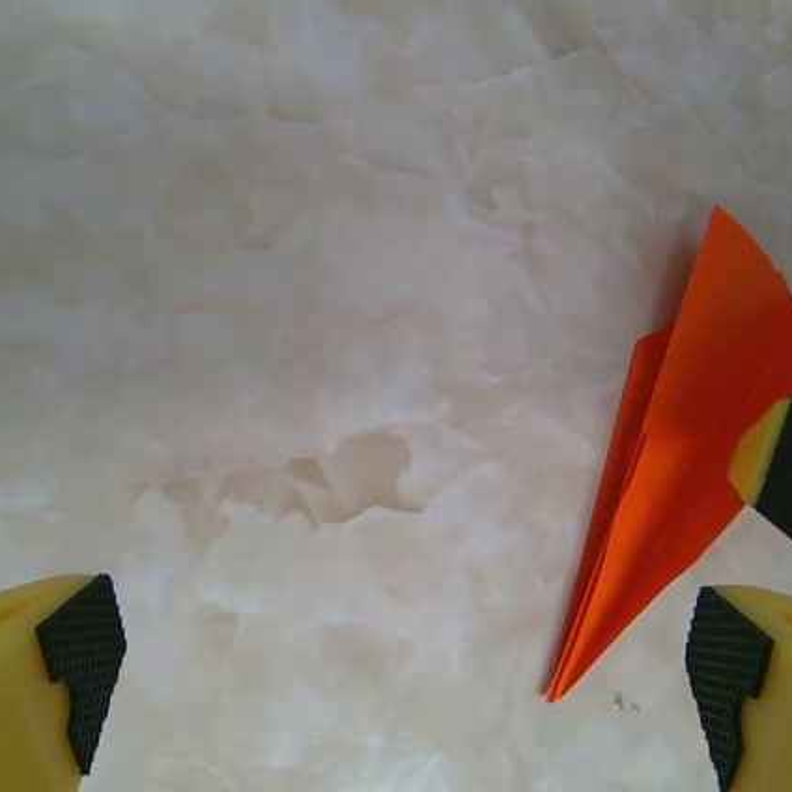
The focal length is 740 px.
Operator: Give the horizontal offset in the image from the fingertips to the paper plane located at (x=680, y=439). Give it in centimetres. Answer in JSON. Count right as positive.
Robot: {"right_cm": 10.3}
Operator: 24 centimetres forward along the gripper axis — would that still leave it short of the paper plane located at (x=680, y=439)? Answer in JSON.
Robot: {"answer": false}
